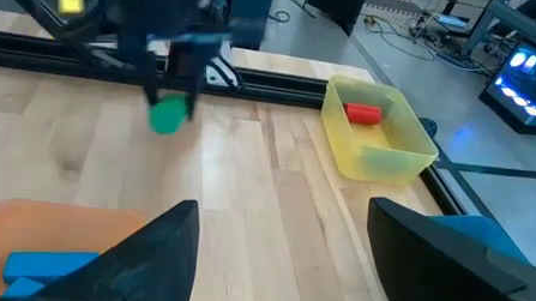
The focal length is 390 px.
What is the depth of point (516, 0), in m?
3.27
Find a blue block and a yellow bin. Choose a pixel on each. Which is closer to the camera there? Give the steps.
Blue block: at (38, 265), depth ≈ 33.2 cm
Yellow bin: at (384, 151), depth ≈ 51.1 cm
Compare the depths: 33.2 < 51.1
Closer: blue block
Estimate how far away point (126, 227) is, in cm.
34.7
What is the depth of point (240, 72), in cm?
67.5
